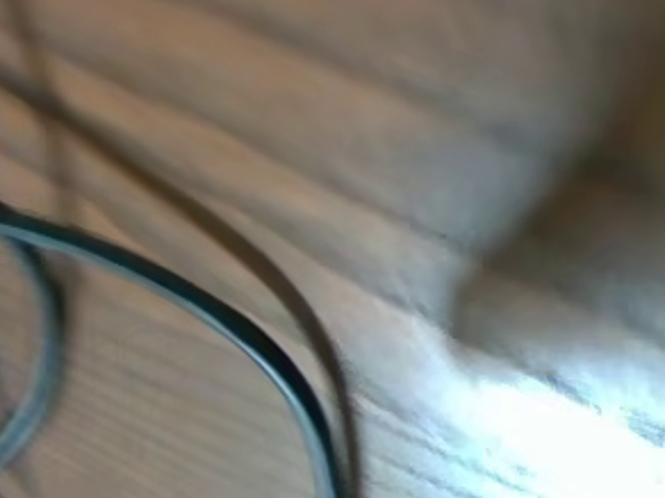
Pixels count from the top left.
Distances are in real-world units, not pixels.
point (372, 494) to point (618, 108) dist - 3 in.
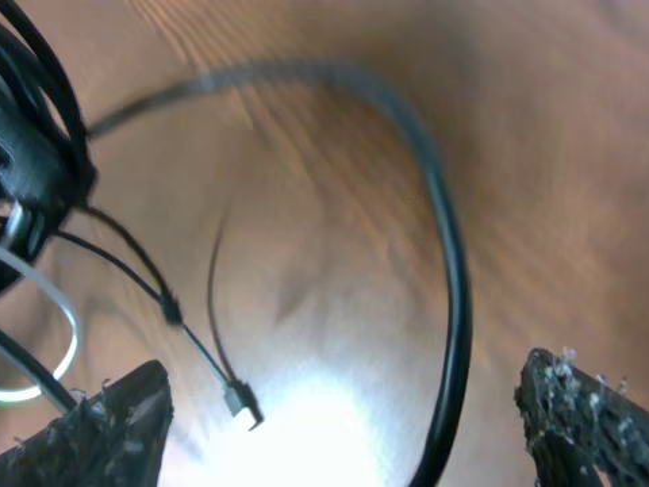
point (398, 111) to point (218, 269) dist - 7 in.
